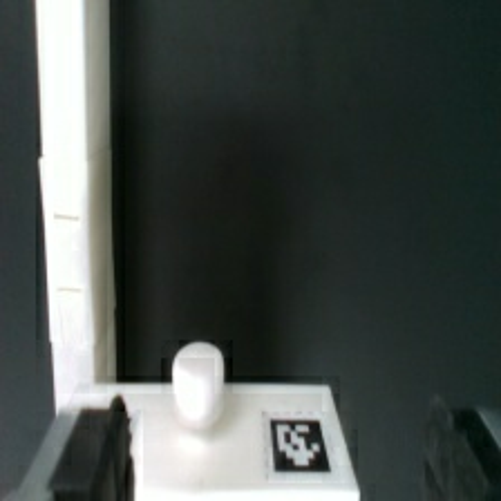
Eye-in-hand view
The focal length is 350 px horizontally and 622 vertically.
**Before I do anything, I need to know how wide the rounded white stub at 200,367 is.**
0.017m.

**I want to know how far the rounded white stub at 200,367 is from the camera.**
0.126m.

